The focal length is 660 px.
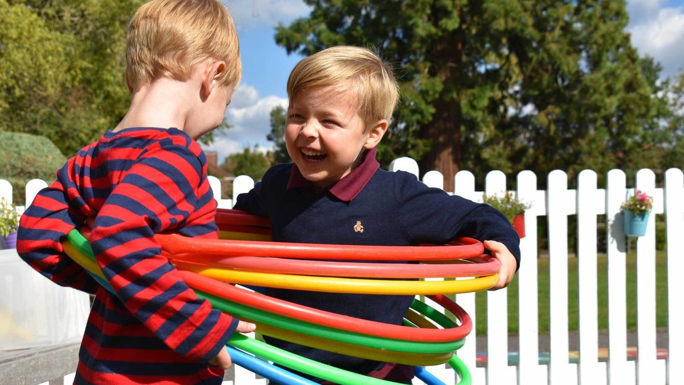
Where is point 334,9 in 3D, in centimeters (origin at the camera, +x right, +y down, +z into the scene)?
(-23, -578, 2095)

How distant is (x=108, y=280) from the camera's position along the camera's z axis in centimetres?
173

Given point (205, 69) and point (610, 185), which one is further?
point (610, 185)

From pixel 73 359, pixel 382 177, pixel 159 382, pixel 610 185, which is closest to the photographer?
pixel 159 382

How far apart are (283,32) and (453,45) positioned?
5.25 metres

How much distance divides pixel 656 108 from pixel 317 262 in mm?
26315

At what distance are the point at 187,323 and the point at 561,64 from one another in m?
19.9

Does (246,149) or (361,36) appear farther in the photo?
(246,149)

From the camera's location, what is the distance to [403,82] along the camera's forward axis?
1902cm

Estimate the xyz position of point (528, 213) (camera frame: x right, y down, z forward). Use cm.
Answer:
(163, 18, 578)

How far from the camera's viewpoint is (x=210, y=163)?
73.4 meters

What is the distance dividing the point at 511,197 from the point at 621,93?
18391mm

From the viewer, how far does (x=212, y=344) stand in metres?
1.76

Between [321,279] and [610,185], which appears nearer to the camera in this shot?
[321,279]

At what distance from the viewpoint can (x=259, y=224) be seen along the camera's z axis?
2.75 m

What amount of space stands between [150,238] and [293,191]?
3.06 feet

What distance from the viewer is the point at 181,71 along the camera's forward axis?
204cm

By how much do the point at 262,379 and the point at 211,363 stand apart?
3703 millimetres

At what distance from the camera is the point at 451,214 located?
8.15ft

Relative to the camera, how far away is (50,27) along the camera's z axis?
20.1 metres

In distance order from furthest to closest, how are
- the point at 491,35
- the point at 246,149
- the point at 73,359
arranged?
the point at 246,149 > the point at 491,35 > the point at 73,359

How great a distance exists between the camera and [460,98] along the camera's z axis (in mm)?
18875

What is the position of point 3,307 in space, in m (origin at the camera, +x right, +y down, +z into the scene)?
(-1.84, 0.63, 3.61)
